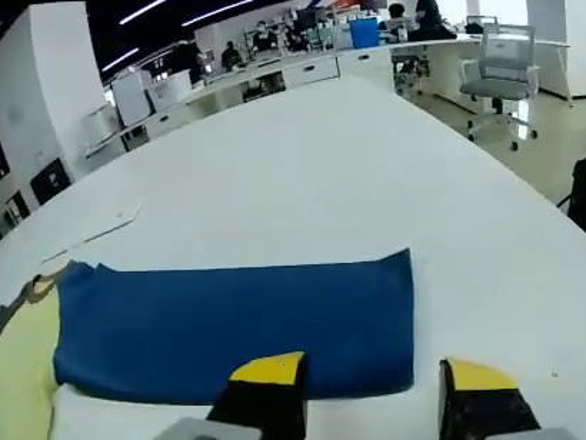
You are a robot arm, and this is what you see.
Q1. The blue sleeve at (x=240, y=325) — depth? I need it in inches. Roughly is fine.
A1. Its depth is about 7 inches.

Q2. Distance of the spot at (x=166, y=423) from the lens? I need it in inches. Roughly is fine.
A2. That's 5 inches.

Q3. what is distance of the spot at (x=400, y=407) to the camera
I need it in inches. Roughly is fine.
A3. That's 4 inches.

